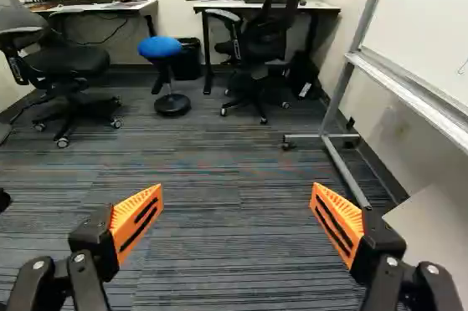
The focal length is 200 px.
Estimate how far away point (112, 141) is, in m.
1.500
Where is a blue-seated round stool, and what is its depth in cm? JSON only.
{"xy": [158, 49], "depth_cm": 137.1}
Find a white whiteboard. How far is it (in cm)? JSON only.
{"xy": [429, 28], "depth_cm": 64.1}
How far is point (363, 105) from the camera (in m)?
1.396
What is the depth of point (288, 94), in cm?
210.8
